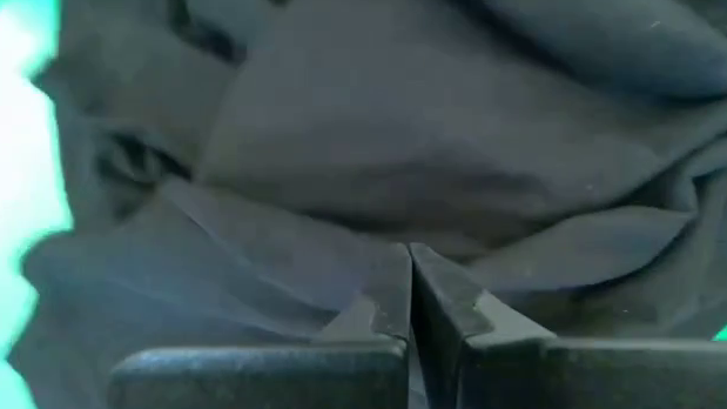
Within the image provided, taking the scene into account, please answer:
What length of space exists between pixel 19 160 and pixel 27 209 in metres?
0.03

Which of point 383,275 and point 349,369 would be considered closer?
point 349,369

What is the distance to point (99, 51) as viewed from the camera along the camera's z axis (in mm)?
191

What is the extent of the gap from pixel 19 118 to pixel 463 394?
9.39 inches

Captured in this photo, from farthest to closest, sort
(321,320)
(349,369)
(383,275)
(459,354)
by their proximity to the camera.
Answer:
(321,320) → (383,275) → (459,354) → (349,369)

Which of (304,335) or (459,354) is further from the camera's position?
(304,335)

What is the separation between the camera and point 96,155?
0.600 feet

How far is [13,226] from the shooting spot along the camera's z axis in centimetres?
18.0

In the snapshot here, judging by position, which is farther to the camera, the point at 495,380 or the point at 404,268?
the point at 404,268

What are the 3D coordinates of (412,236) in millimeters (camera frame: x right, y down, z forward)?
(23, 15, 174)

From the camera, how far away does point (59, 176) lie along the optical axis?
0.607 ft

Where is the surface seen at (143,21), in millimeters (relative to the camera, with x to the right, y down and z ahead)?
(-112, -93, 192)

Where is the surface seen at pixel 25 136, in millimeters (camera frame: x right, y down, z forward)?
(-168, -33, 187)

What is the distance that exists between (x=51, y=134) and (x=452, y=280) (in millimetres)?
212

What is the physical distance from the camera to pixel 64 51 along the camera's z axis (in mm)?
189

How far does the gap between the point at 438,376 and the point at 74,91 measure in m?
0.21

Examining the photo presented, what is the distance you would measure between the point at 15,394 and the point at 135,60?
16.2cm

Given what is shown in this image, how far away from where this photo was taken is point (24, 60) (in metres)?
0.19

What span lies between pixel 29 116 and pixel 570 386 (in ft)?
0.82

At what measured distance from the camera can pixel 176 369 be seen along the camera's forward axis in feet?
0.11

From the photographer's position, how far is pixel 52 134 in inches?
7.41

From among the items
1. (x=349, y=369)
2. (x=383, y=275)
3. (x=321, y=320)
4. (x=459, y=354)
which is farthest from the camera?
(x=321, y=320)

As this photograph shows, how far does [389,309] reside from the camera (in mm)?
67
